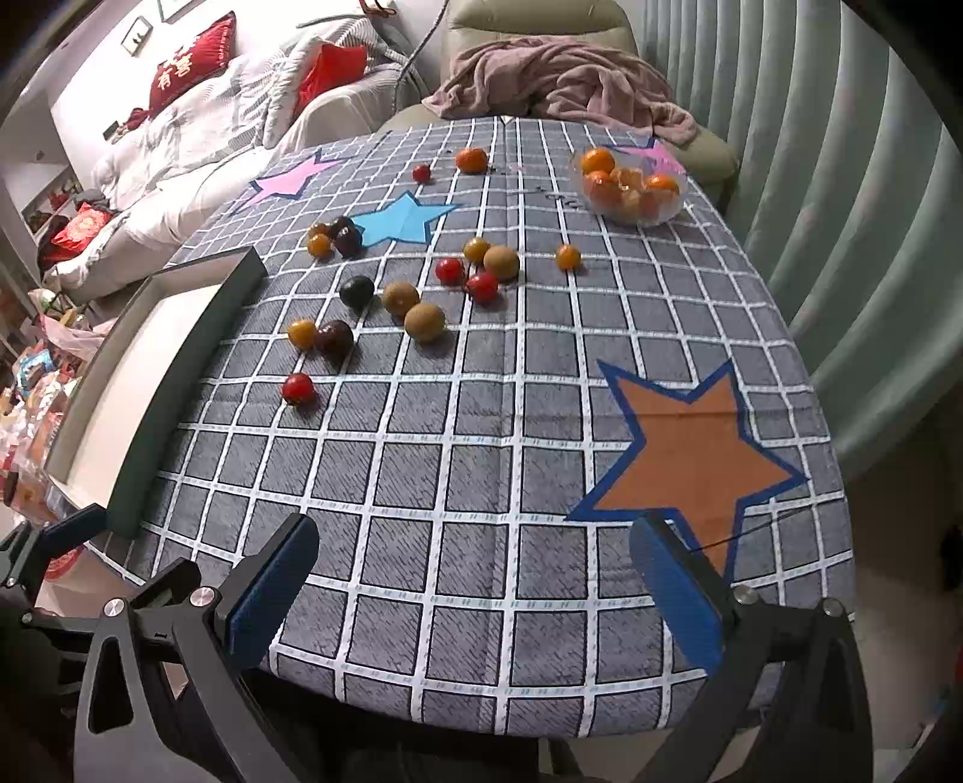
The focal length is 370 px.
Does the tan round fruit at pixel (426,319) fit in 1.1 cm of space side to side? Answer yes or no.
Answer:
No
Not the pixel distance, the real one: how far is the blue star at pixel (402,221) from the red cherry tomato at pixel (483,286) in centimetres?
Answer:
15.7
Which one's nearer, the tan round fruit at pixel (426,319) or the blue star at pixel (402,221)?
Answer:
tan round fruit
